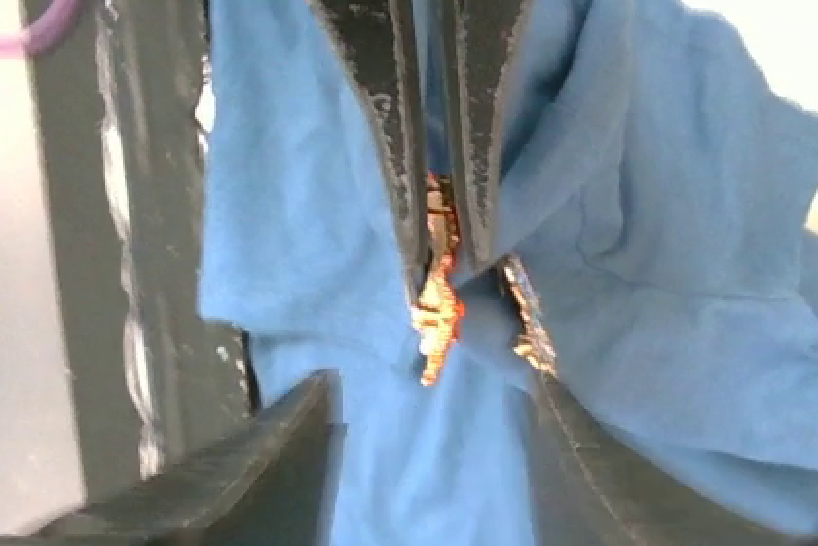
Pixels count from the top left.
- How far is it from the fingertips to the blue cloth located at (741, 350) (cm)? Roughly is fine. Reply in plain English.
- Straight-line range from the fingertips to the blue cloth: 17cm.
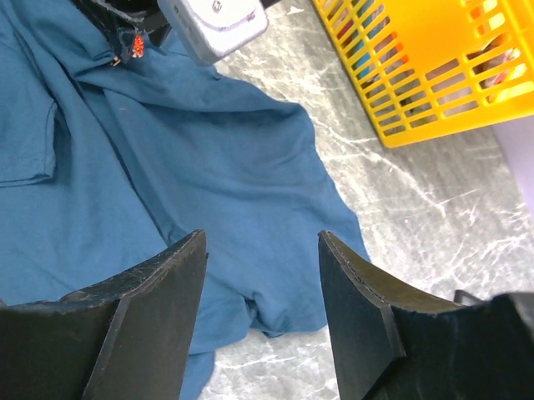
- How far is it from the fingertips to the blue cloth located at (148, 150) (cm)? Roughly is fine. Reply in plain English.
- Straight-line range from the fingertips to the blue cloth: 23cm.
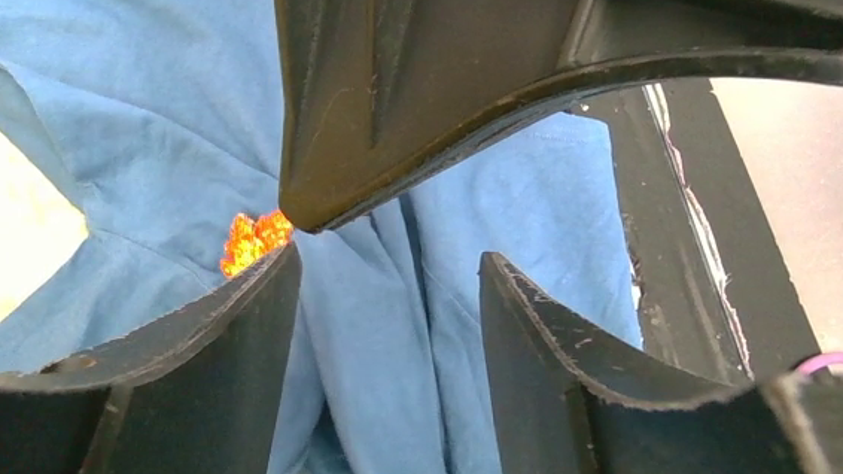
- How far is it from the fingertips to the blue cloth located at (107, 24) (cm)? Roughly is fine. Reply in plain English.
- Straight-line range from the fingertips to the blue cloth: 29cm.
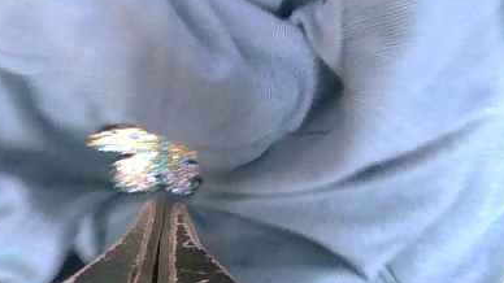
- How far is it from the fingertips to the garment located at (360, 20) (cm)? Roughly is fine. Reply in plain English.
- Straight-line range from the fingertips to the garment: 7cm.
